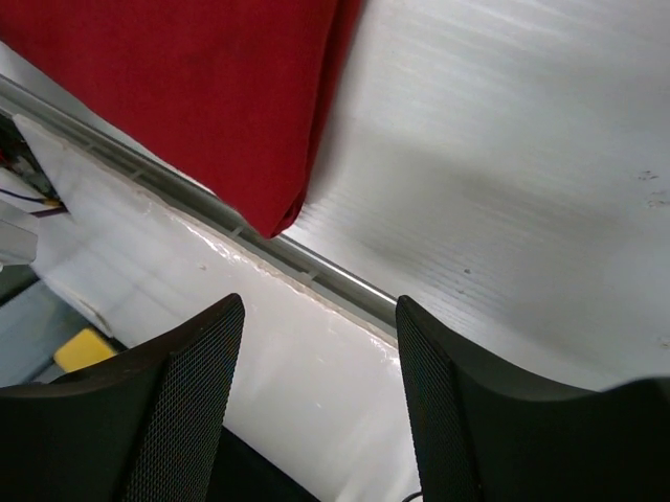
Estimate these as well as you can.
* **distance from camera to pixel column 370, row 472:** 41.0 cm
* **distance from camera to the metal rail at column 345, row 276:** 21.4 cm
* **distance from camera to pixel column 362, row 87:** 13.3 cm
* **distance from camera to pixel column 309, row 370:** 31.5 cm
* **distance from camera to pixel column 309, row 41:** 11.7 cm
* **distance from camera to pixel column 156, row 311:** 47.4 cm
